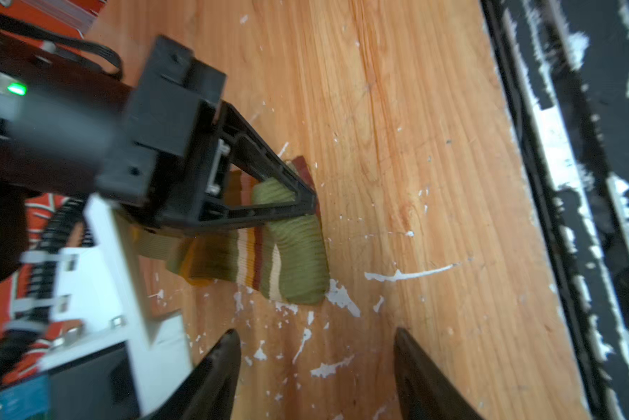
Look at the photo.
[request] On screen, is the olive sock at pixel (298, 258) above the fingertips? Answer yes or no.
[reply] yes
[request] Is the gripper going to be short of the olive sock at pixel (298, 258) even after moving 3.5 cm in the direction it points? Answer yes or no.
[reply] yes
